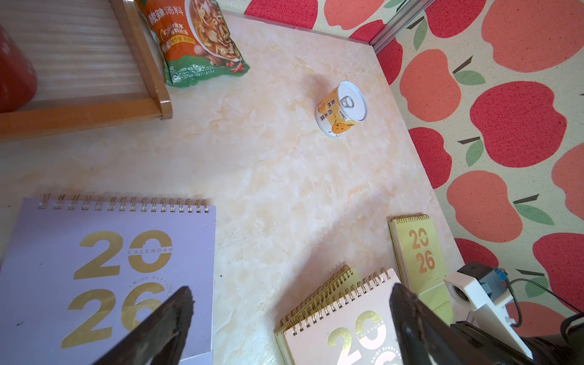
Prompt: What's the along-axis gap between the gripper tips and the lilac calendar?
(1) 66 millimetres (2) 41 millimetres
Response: 1

Prompt: Is the small can still farther away than 500 millimetres along the line the tool tip is pointing?
(1) Yes (2) No
Response: 2

Prompt: Tell me the sideways distance I'd have to cover to line up with the lilac calendar.
(1) left 164 millimetres (2) right 164 millimetres
Response: 1

Prompt: To line the hand up with the small can, how far left or right, and how far up or down?
(1) right 90 millimetres / down 28 millimetres (2) right 90 millimetres / up 28 millimetres (3) left 90 millimetres / down 28 millimetres (4) left 90 millimetres / up 28 millimetres
Response: 2

